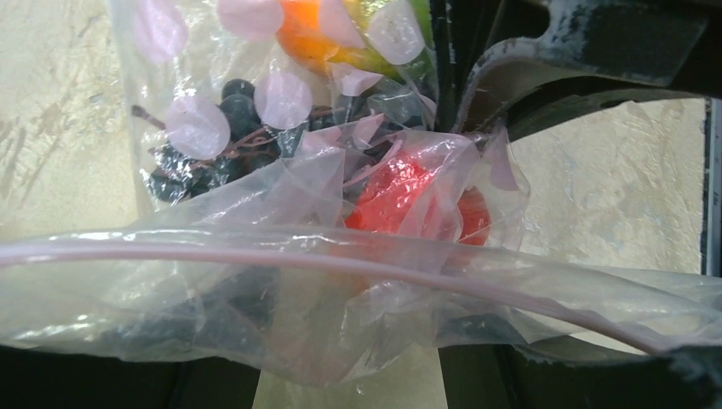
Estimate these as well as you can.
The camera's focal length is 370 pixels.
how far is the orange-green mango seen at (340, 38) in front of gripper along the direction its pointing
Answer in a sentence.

Moving straight along its axis, the tool tip reaches the level of the orange-green mango seen at (340, 38) after 8.1 centimeters.

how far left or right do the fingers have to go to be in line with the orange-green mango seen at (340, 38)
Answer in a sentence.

The lateral move that lines the hand up with the orange-green mango seen at (340, 38) is 0.4 centimeters to the left.

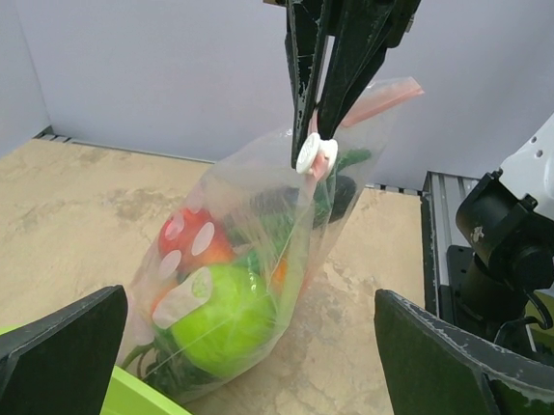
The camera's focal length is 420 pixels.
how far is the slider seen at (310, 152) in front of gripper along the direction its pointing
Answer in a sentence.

Moving straight along its axis, the tool tip reaches the level of the slider seen at (310, 152) after 4.1 centimeters.

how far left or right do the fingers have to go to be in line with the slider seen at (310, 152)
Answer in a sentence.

The lateral move that lines the hand up with the slider seen at (310, 152) is 2.2 centimeters to the right.

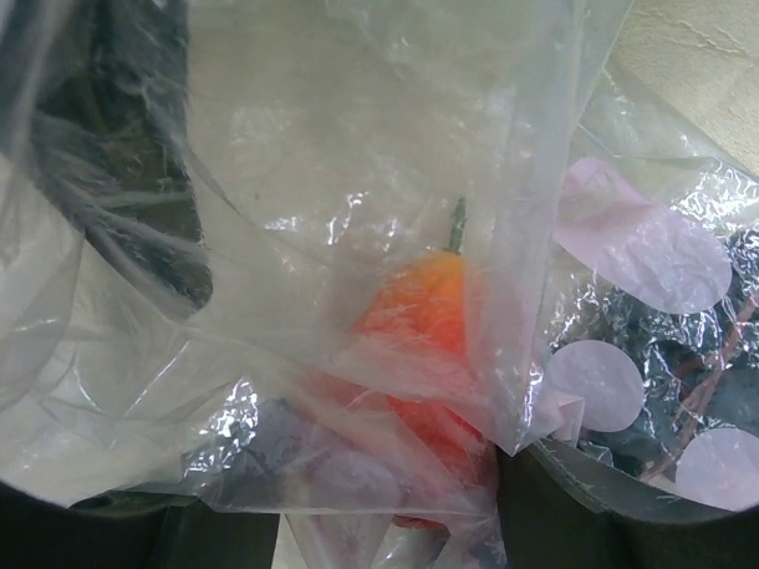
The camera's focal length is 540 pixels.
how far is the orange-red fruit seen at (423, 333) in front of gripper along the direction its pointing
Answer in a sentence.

Moving straight along its axis, the tool tip reaches the level of the orange-red fruit seen at (423, 333) after 0.7 centimeters.

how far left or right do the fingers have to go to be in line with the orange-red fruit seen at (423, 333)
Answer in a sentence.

The lateral move that lines the hand up with the orange-red fruit seen at (423, 333) is 0.8 centimeters to the right.

